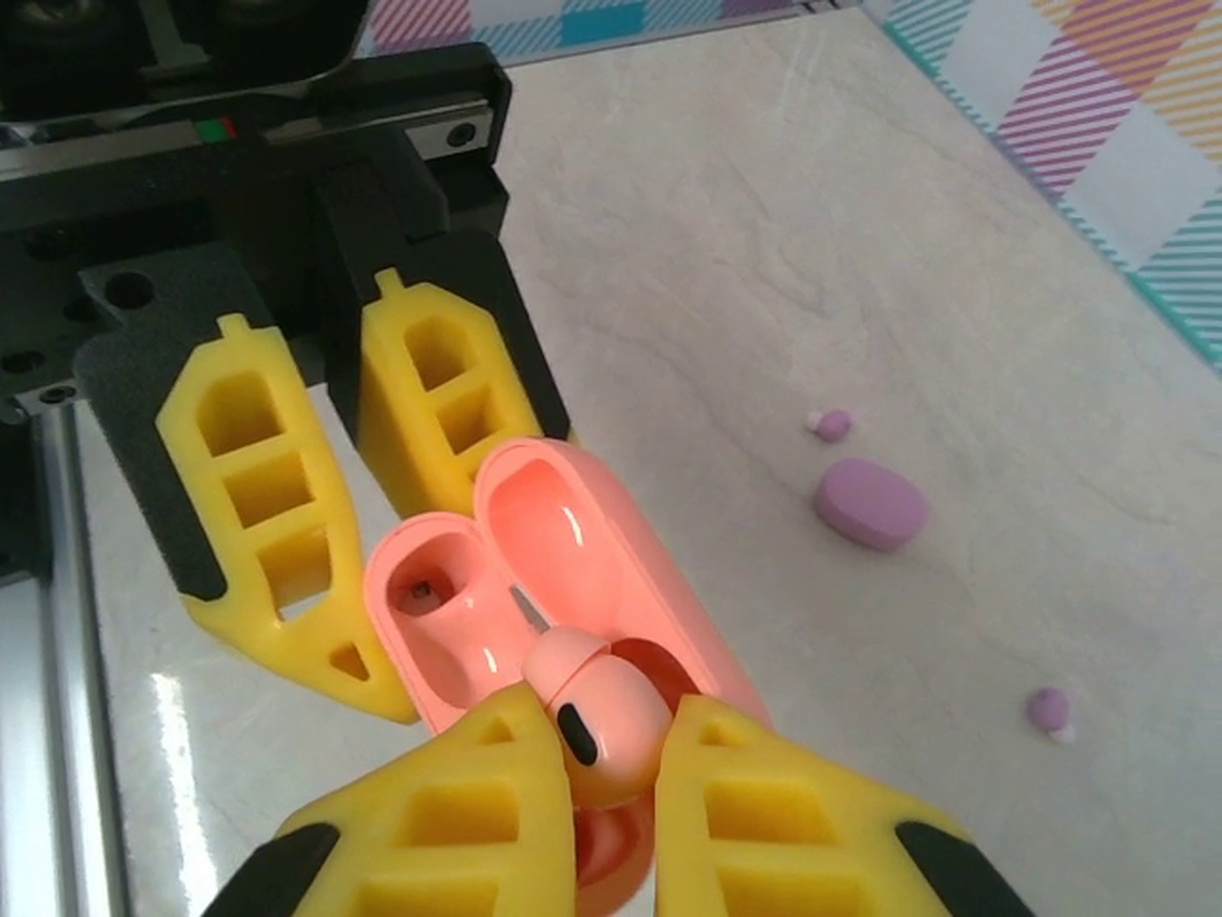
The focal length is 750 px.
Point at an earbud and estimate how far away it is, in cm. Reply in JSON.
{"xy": [613, 717], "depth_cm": 8.1}
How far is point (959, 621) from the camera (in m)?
0.411
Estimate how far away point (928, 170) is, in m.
0.601
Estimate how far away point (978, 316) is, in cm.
52.7
